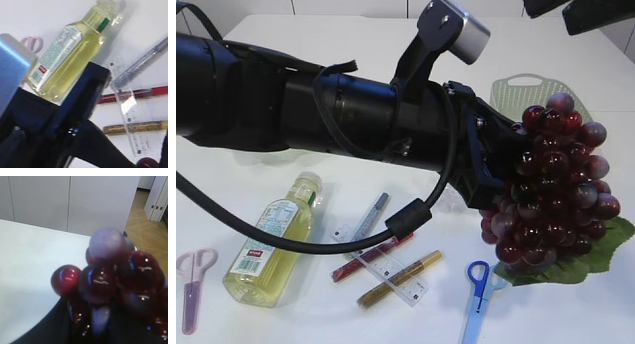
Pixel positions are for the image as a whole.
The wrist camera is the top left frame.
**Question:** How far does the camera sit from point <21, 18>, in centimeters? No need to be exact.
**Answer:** ~68 centimeters.

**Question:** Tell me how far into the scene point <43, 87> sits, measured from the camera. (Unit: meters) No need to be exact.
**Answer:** ~0.52 meters.

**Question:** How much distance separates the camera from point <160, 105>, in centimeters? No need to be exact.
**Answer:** ~48 centimeters.

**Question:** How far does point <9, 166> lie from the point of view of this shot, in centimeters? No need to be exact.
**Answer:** ~10 centimeters.

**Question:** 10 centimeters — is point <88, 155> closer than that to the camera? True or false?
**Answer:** False.

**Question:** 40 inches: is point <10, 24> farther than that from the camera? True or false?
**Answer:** False.

